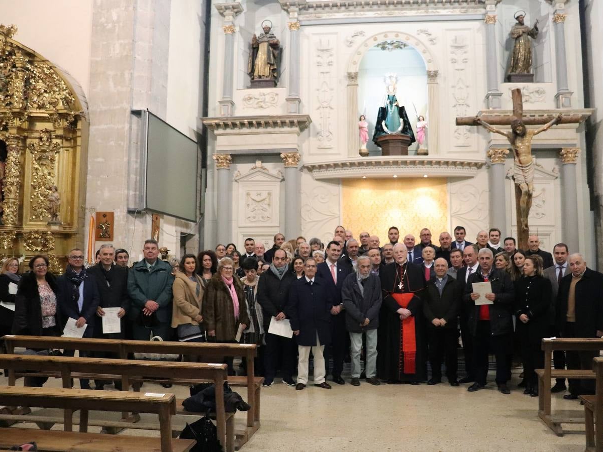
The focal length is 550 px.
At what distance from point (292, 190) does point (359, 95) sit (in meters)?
3.11

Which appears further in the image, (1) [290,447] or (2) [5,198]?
(2) [5,198]

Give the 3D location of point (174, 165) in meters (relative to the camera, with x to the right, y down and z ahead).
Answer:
(-2.51, -1.18, 10.93)

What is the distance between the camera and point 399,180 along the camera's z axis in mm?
12842

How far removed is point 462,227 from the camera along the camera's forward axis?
7.73 m

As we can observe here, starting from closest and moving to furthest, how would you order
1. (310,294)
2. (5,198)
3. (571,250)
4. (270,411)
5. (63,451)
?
(63,451) < (270,411) < (310,294) < (5,198) < (571,250)

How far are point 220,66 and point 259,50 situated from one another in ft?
3.25

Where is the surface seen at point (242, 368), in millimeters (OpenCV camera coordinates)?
(-690, 1680, 6525)

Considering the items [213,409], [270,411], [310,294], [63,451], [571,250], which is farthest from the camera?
[571,250]

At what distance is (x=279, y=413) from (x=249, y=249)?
362cm

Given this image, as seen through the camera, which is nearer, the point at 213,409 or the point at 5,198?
the point at 213,409

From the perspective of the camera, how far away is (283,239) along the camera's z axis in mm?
8305

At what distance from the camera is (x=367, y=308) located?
6.11 meters

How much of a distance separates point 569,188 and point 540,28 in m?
3.96

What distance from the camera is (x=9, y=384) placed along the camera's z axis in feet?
14.9

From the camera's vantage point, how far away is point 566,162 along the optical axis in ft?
39.0

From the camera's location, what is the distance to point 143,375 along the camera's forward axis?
351 centimetres

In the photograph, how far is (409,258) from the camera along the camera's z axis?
771 cm

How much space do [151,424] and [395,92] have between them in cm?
1021

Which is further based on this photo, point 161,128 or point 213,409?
point 161,128

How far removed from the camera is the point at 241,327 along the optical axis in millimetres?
5926

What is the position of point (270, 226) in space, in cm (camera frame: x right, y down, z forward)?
(-72, 1, 1272)

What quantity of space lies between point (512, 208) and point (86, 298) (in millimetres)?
9467
